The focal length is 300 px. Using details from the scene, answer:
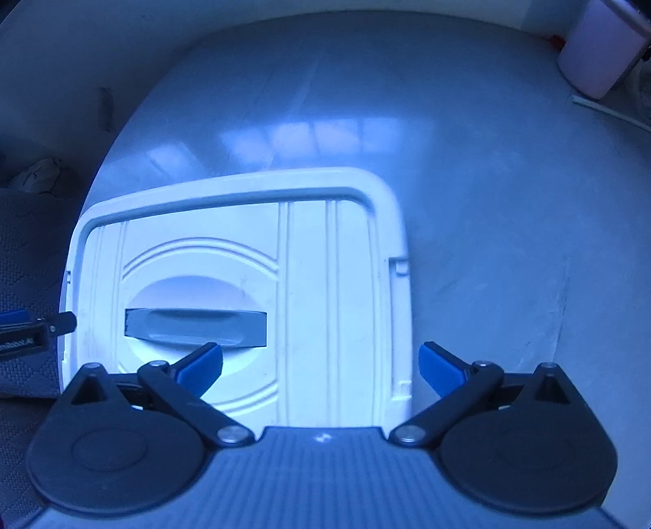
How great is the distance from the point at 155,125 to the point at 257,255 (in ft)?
0.789

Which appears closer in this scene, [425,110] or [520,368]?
[520,368]

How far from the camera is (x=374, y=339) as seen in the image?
7.93 inches

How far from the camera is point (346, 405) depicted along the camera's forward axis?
193mm

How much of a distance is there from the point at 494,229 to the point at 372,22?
30.0 centimetres

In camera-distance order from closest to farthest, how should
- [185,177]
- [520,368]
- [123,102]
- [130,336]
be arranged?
1. [520,368]
2. [130,336]
3. [185,177]
4. [123,102]

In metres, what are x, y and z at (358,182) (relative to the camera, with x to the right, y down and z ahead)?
(0.026, -0.067, 0.218)

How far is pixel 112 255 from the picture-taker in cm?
25.0

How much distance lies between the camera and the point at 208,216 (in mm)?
233

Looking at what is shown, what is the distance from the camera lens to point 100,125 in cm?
47.3

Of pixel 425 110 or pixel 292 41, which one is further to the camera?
pixel 292 41

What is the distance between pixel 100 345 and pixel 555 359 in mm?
419

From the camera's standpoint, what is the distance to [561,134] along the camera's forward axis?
0.229m

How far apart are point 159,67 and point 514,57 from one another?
20.95 inches

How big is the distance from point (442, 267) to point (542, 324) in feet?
0.340

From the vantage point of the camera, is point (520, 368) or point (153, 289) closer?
point (520, 368)

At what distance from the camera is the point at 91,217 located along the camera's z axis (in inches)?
9.97

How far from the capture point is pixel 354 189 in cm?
21.8

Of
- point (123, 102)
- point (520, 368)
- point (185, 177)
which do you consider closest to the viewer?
point (520, 368)

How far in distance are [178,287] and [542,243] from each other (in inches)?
12.27

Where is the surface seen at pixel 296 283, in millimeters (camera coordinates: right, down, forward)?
(-19, 7, 215)

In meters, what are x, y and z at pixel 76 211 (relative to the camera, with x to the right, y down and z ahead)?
(-0.578, -0.144, 0.524)

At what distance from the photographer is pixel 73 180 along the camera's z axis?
1.708ft
